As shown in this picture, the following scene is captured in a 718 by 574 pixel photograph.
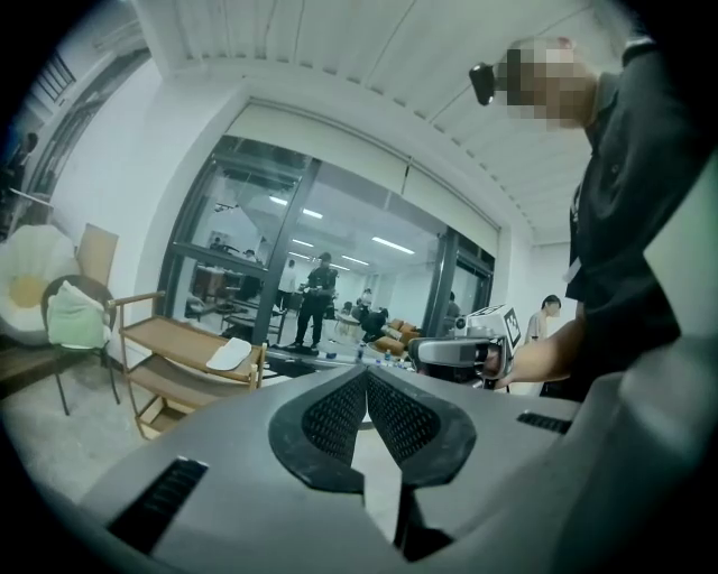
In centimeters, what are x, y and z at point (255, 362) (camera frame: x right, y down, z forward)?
(-48.5, 35.3, 64.8)

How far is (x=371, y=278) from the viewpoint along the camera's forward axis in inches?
64.06

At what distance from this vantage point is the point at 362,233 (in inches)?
61.30

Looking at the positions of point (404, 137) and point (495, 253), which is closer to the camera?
point (404, 137)

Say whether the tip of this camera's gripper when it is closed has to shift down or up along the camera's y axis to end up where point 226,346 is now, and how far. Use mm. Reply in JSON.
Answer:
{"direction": "down", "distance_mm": 226}

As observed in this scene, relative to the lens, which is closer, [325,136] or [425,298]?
[325,136]

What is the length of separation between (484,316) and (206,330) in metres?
1.702

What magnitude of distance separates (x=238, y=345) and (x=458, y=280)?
227.2cm

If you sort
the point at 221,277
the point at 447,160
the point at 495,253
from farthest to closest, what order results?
the point at 495,253 → the point at 447,160 → the point at 221,277

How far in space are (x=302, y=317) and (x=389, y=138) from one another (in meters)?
1.891

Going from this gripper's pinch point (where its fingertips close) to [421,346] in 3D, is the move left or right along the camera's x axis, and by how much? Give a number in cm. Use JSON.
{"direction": "right", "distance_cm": 5.7}

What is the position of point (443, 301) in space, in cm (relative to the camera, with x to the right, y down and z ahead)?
(91.7, 18.5, 180.1)

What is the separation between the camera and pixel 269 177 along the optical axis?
1.161 metres

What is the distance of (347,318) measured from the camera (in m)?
1.548

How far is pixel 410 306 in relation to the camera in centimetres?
182.2

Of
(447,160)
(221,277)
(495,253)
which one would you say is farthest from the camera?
(495,253)

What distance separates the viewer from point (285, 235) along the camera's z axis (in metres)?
1.197

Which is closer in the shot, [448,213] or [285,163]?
[285,163]

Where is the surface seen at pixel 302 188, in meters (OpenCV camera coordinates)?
(-0.493, -0.787, 1.231)

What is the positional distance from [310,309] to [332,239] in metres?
0.647

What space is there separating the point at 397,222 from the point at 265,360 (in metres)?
1.783

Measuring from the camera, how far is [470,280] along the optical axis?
2.109 meters

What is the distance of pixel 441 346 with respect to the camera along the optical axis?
0.560 ft

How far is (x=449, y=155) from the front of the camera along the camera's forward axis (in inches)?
56.74

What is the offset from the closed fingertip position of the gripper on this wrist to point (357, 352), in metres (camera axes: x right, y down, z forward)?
(-0.061, 0.623, 1.500)

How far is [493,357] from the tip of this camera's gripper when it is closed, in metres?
0.185

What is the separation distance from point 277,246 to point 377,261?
915 mm
